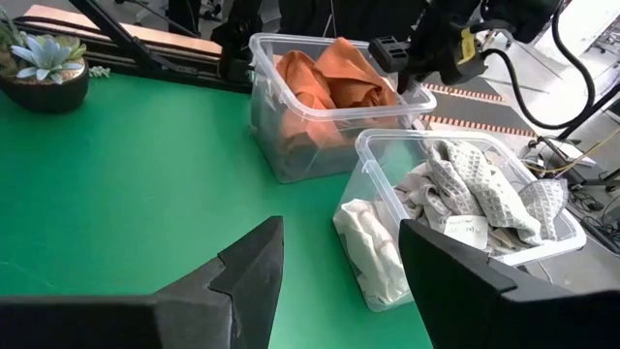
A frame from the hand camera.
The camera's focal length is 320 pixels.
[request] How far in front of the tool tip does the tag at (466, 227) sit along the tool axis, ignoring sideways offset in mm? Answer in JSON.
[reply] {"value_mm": 128}
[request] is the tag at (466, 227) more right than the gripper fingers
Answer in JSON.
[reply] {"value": true}
